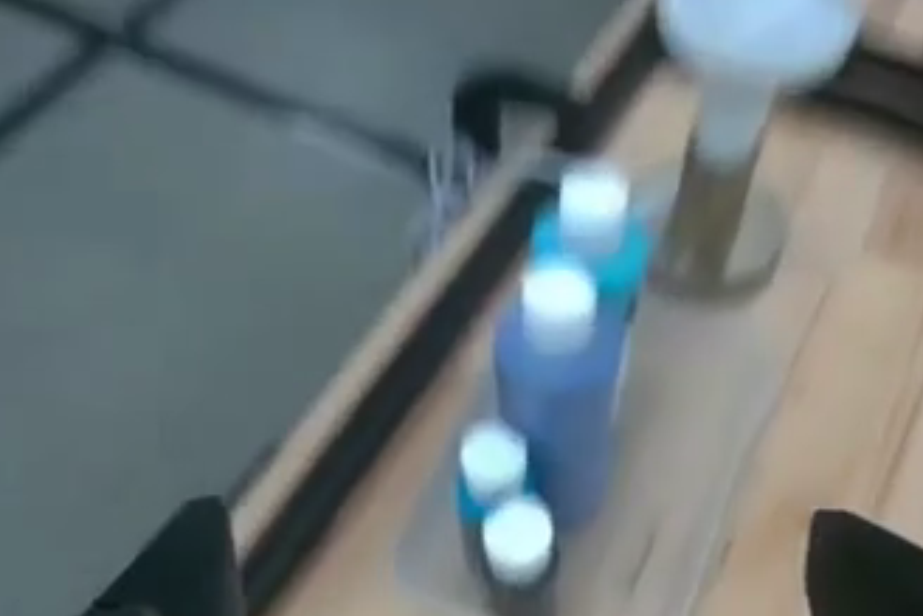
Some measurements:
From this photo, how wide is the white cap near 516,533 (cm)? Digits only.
2.7
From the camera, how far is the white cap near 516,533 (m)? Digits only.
0.344
